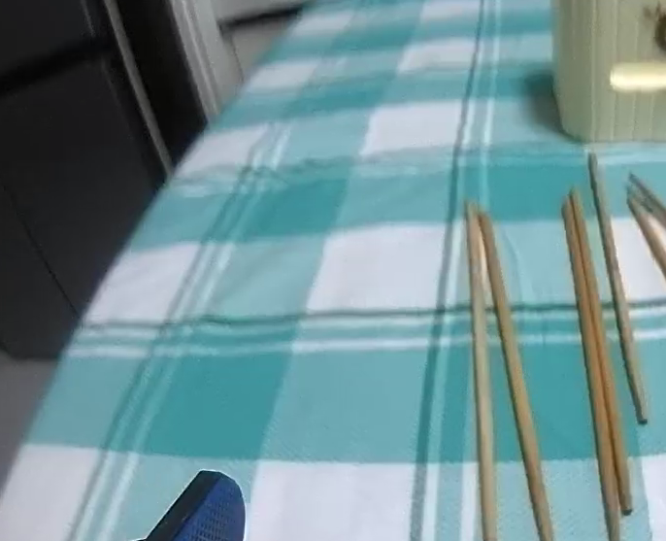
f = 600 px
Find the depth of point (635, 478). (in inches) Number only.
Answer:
8.4
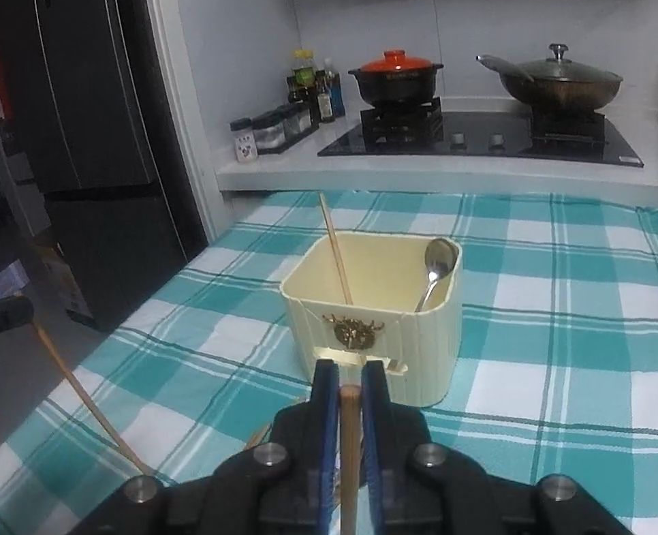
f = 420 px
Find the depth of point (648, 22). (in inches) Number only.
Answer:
30.9
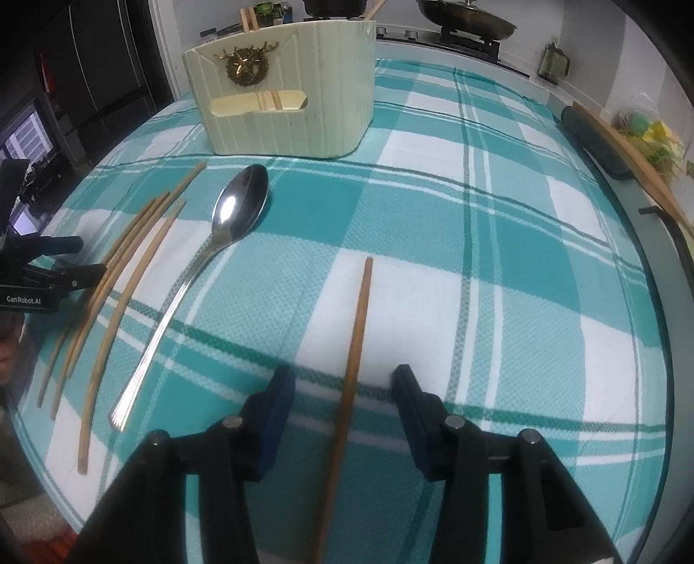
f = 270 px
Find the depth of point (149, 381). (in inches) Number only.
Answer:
4.7
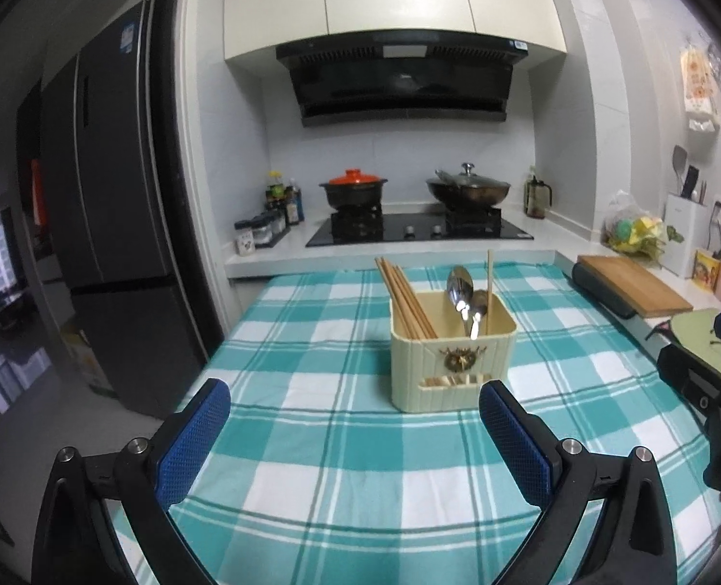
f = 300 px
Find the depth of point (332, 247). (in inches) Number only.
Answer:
35.1
